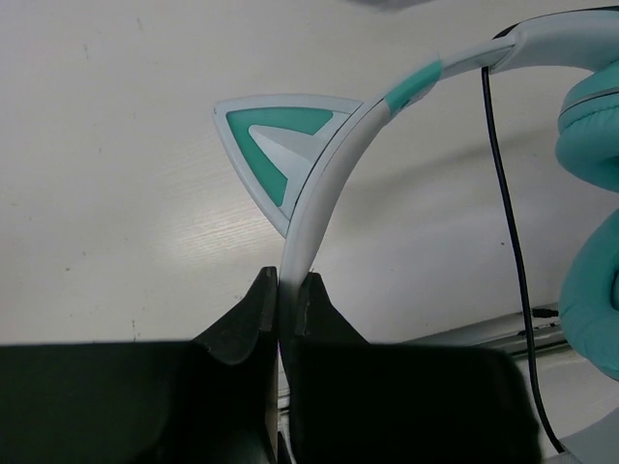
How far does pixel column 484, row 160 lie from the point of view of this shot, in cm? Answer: 35.0 cm
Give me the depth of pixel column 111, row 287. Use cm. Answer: 39.4 cm
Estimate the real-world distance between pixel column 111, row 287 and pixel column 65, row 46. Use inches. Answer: 10.1 in
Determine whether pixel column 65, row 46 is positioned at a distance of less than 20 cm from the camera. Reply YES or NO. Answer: NO
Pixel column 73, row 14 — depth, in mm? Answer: 389 mm
